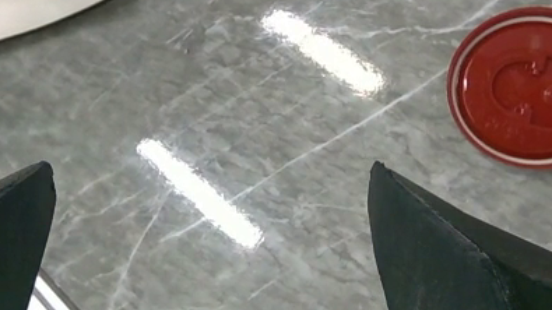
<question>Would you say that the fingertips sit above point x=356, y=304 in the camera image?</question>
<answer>Yes.</answer>
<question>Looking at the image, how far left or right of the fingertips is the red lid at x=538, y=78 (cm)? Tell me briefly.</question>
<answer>Close to 23 cm to the right.</answer>
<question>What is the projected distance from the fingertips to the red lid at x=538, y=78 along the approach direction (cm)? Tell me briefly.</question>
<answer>19 cm forward.</answer>
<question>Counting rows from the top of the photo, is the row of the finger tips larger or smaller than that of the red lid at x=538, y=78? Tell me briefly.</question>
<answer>The row number is larger for the finger tips.</answer>
